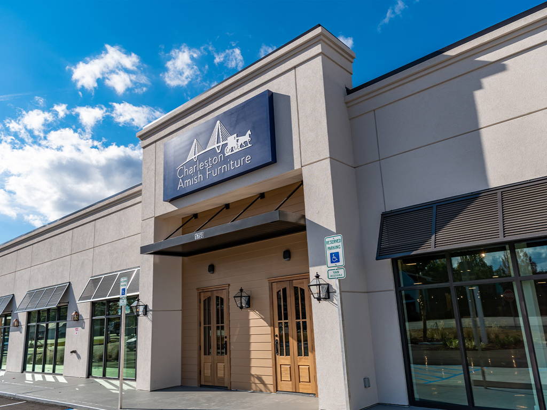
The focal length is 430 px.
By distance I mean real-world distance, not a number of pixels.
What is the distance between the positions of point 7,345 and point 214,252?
14.1 m

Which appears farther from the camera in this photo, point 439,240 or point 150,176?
point 150,176

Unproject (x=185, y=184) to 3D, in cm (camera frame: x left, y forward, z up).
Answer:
(233, 1152, 55)

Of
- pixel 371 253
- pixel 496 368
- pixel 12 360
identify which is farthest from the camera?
pixel 12 360

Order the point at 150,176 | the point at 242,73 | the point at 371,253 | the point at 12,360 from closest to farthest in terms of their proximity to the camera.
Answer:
the point at 371,253
the point at 242,73
the point at 150,176
the point at 12,360

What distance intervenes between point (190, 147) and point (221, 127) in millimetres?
1259

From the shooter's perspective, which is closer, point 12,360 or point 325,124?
point 325,124

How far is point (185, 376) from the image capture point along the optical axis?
39.1 ft

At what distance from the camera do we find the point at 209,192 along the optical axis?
36.1ft

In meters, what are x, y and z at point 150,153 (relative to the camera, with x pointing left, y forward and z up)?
(3.75, 13.24, 1.57)

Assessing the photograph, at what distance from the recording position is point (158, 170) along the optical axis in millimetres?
12742

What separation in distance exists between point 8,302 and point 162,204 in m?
13.0

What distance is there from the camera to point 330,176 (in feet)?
28.0

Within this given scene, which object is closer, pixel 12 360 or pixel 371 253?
pixel 371 253

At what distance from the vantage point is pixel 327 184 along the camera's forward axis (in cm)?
853

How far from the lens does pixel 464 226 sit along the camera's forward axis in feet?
24.2

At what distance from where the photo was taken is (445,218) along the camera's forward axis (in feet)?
25.3

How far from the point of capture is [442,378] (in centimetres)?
750

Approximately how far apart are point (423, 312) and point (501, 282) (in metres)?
1.45

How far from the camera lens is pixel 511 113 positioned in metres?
7.52

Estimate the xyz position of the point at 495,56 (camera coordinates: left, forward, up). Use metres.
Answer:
(-4.01, 7.83, 2.68)

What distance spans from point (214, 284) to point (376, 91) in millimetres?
6510

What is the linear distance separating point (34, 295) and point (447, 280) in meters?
17.1
